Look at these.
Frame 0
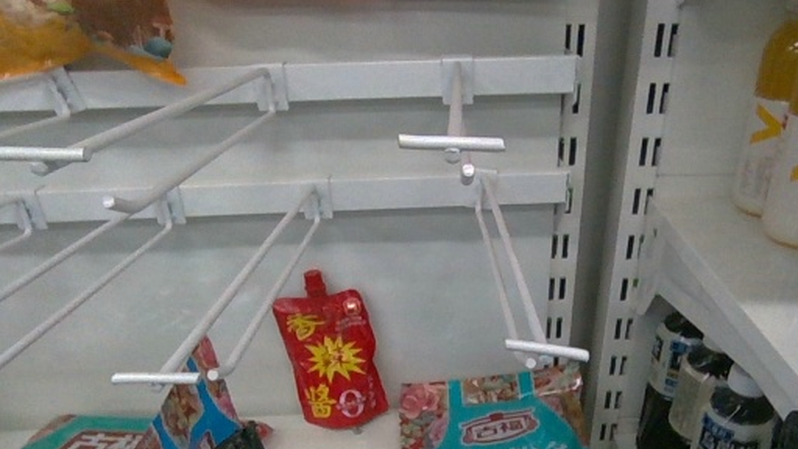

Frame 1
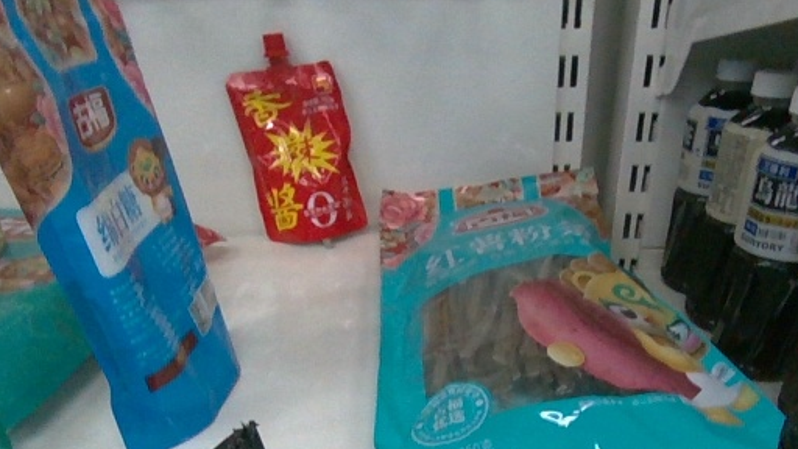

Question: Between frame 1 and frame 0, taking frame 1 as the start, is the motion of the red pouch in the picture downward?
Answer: Yes

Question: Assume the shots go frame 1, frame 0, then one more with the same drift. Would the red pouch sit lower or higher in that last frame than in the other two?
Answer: Lower

